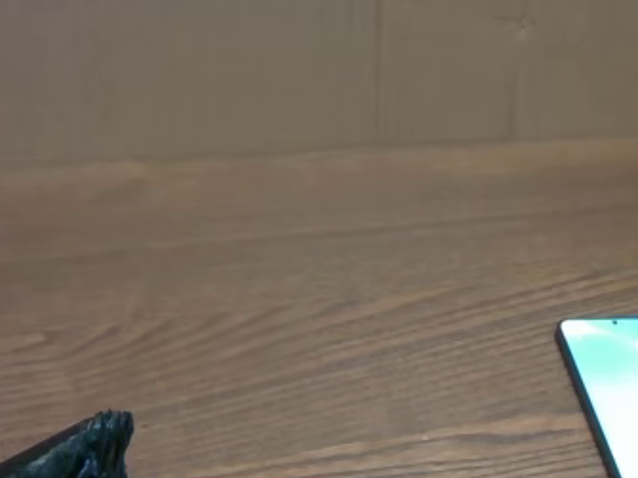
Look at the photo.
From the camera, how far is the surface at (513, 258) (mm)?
about 443 millimeters

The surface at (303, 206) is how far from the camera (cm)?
about 52.5 centimeters

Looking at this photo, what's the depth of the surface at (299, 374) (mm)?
about 352 millimeters

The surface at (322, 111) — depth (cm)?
about 61.3 centimeters

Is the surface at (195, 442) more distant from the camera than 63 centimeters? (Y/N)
N

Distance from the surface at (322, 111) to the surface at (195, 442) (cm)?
about 37.8 centimeters

